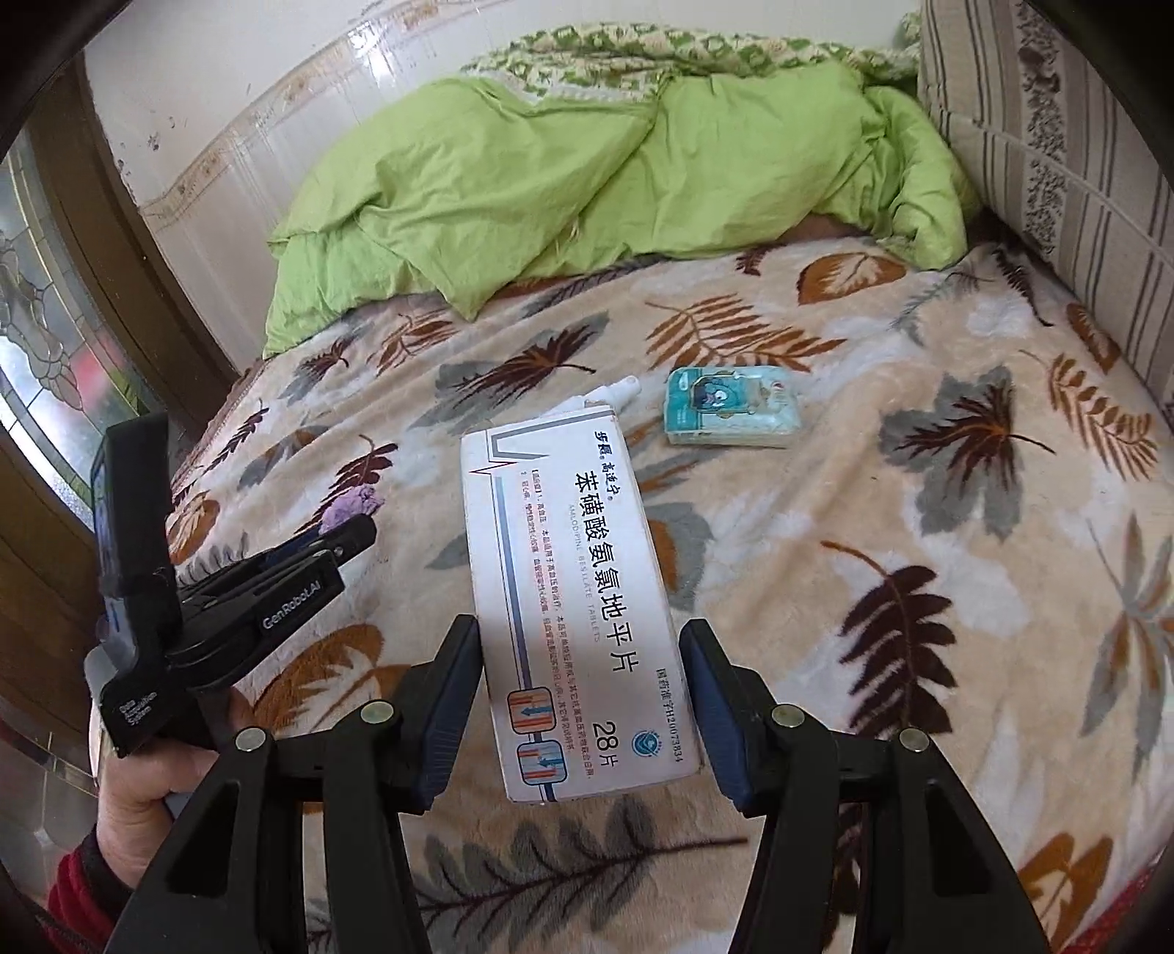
Depth estimate for the teal packet, please.
9.6 inches
Locate the white medicine box and estimate the distance from the camera (inches).
571,602, 4.4 inches
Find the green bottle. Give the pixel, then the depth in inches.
not in the image
